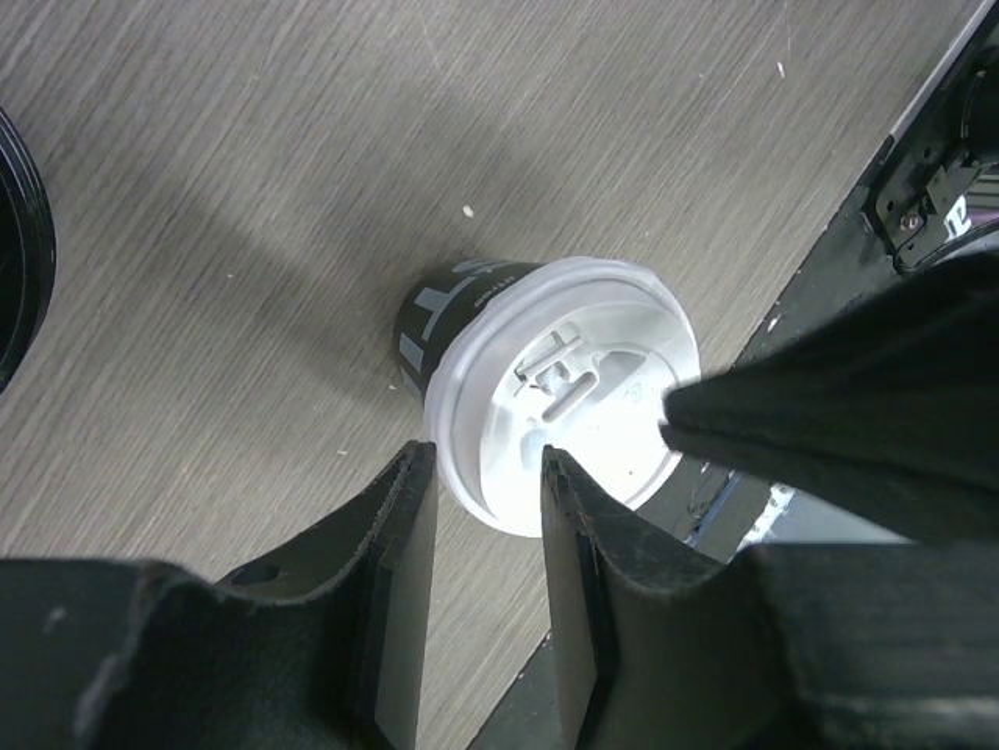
For alignment with the black paper cup at (448, 297), the direction of travel is left.
The photo places the white lid at (567, 363) at a depth of 17.1 cm.
The forward offset of the black paper cup at (448, 297) from the gripper's fingertips along the gripper's axis is 7.6 cm.
